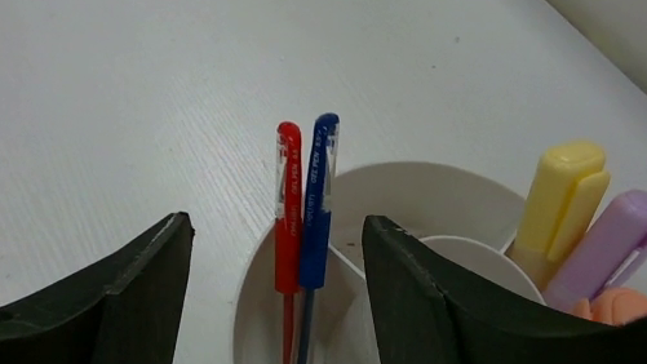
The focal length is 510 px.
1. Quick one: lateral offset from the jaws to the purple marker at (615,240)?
Right: 4.5 inches.
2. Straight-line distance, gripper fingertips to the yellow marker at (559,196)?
Roughly 4.0 inches.
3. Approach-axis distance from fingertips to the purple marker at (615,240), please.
Roughly 0.3 inches.
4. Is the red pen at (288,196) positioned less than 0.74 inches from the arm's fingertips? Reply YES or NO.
NO.
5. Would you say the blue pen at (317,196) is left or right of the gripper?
Right.
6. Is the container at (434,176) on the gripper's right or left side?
Right.
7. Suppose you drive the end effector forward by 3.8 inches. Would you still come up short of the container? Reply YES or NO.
NO.
